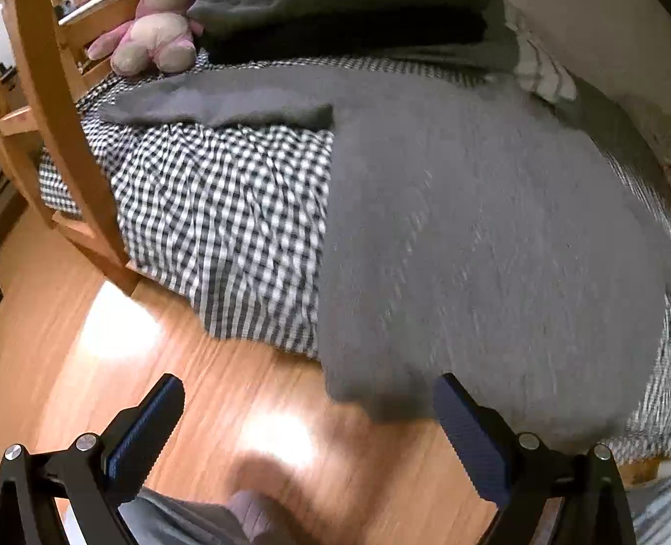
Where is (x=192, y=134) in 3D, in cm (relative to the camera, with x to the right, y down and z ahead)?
(-17.2, -17.6, 32.1)

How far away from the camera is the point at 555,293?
0.880 ft

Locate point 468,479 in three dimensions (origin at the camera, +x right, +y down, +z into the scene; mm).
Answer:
(331, 483, 552)

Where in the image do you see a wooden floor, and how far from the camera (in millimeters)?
(115,362), 655 millimeters

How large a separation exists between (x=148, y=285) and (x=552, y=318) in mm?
942

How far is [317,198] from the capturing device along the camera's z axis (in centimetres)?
28.8

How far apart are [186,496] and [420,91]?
927mm

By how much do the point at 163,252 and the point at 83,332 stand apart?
2.295 ft

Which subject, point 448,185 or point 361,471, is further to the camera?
point 361,471

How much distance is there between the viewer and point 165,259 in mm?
332

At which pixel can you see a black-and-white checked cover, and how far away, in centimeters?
[224,224], 29.7 centimeters

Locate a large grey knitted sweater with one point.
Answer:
(486, 243)

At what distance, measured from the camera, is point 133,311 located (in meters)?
0.737

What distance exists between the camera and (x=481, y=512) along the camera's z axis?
0.504m

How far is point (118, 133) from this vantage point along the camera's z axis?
34.3 cm

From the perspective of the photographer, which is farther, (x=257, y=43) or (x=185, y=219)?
(x=257, y=43)

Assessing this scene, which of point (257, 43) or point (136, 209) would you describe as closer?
point (136, 209)

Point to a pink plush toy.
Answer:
(149, 40)

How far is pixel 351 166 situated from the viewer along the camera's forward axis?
28.7 centimetres

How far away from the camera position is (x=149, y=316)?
732mm

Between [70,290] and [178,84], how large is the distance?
83.4 cm
